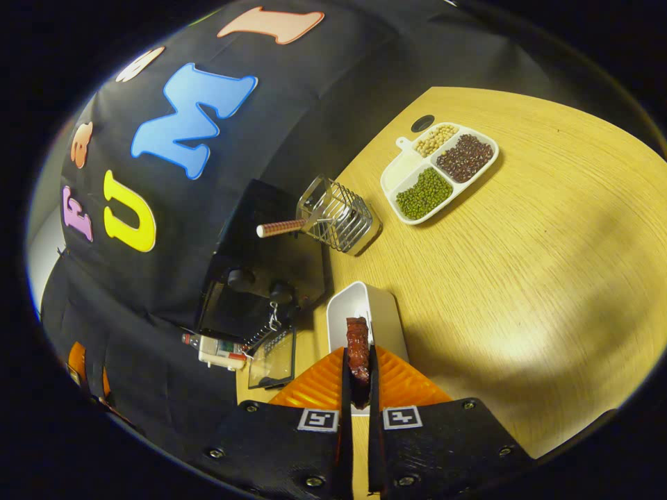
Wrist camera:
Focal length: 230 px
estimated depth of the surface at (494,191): 16.4 cm
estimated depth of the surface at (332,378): 9.3 cm
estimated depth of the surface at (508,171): 15.3 cm
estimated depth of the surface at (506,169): 15.7 cm
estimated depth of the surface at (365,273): 29.0 cm
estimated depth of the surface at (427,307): 18.6 cm
